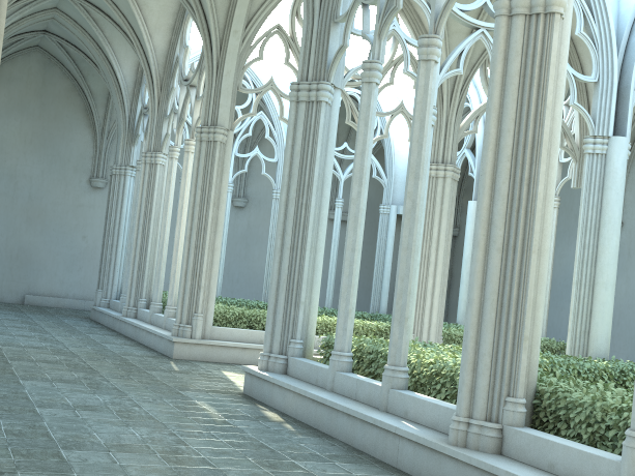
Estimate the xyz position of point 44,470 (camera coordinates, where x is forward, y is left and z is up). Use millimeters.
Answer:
(6272, 1908, -1626)

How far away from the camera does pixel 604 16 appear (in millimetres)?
13498

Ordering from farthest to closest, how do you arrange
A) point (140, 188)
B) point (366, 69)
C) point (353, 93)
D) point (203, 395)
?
point (353, 93), point (140, 188), point (203, 395), point (366, 69)

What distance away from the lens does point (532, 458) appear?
22.5 ft

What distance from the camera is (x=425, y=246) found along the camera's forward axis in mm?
17727

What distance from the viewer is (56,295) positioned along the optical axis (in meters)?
27.3

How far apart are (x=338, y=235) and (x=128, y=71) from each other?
7530 millimetres

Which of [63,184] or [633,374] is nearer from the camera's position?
[633,374]

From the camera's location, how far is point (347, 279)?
10.2m

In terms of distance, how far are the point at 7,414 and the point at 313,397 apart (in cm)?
318

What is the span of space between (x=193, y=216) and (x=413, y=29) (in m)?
5.66

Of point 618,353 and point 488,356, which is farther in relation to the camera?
point 618,353

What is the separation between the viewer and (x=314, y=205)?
11.6 m

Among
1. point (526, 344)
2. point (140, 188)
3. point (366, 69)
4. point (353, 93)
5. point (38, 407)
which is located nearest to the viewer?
point (526, 344)

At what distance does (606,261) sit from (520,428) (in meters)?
6.80

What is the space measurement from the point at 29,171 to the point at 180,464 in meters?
21.7

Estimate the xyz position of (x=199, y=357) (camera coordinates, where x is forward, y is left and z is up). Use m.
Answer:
(15.67, 2.03, -2.06)

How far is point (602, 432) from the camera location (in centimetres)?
688

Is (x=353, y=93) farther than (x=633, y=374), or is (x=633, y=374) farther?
(x=353, y=93)

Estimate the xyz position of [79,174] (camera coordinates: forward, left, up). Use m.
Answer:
(27.60, 7.28, 1.95)

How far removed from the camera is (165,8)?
19440mm

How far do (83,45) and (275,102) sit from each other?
5.44m

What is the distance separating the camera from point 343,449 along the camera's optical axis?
8632 millimetres
